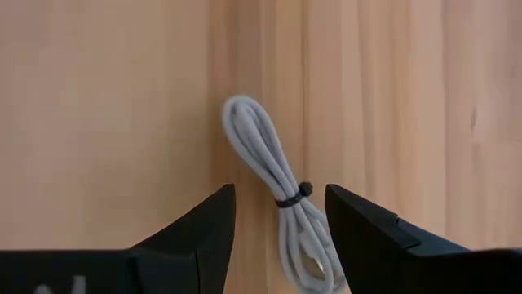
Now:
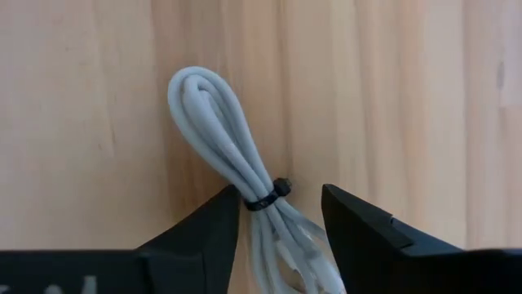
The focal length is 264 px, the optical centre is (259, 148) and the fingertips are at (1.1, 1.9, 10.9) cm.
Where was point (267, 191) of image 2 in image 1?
[295, 192]
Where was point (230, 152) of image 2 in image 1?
[270, 161]
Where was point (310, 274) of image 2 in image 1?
[328, 264]
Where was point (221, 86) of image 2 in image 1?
[261, 112]
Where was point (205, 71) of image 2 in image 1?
[253, 99]
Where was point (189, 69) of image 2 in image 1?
[238, 98]
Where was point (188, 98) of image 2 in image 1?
[238, 118]
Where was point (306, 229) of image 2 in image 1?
[321, 223]
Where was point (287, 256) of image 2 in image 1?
[307, 246]
